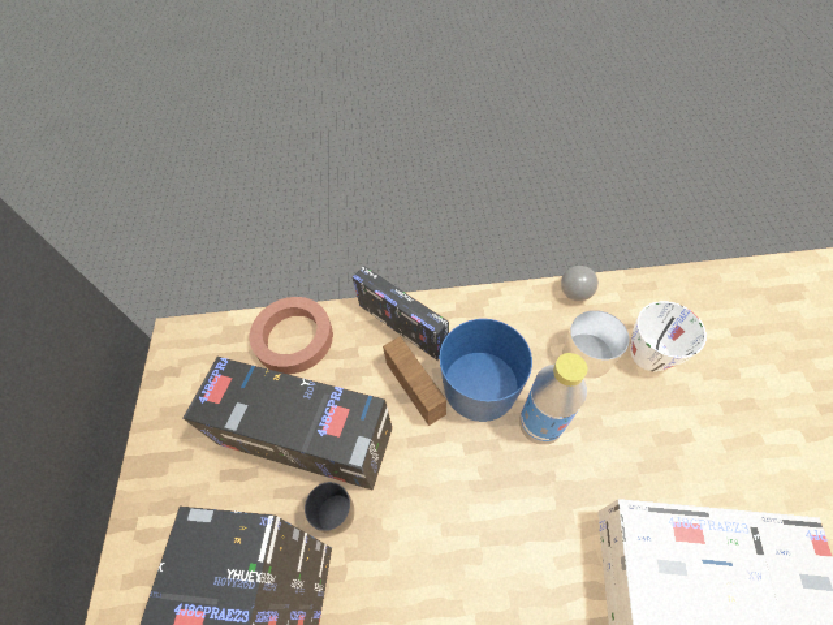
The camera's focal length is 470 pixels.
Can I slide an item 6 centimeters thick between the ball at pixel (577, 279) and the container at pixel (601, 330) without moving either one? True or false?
false
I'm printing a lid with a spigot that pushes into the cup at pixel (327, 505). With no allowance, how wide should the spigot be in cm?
5
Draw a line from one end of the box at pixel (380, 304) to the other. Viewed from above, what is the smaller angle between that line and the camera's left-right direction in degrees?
39
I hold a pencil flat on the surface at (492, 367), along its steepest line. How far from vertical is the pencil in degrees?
90
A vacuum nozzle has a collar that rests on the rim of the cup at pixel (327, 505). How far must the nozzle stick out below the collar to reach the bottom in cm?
5
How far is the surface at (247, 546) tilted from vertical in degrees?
90
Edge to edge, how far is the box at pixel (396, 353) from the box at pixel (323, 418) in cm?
4
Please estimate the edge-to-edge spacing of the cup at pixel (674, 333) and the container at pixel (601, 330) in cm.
1
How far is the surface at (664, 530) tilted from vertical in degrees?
90
